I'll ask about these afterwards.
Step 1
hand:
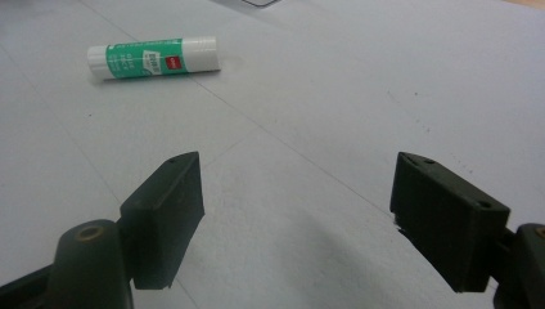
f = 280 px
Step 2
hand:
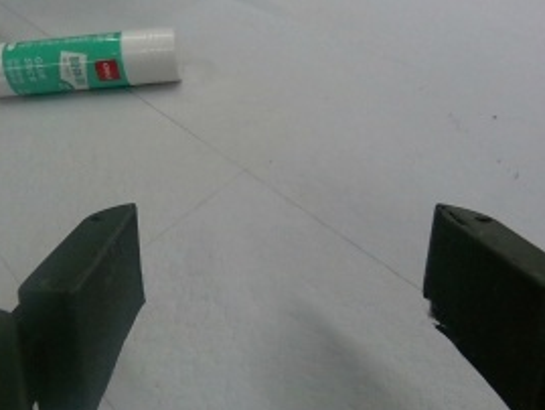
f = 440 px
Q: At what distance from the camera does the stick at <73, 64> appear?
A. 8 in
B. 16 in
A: A
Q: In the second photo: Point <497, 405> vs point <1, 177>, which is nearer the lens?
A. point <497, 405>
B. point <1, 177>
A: A
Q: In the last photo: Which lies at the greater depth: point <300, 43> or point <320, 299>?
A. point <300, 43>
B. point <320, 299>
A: A
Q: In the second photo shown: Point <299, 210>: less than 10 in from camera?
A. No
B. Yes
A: B
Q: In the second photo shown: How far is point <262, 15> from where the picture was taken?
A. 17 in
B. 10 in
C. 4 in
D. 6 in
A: B
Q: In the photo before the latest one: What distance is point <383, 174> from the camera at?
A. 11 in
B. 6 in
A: B
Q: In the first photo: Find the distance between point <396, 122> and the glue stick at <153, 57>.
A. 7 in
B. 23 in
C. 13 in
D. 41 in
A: A
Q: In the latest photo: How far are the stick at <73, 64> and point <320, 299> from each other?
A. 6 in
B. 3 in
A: A
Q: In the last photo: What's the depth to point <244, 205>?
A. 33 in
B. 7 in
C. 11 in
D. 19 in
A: B
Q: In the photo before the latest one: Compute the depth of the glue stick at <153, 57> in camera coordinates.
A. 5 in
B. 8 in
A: B
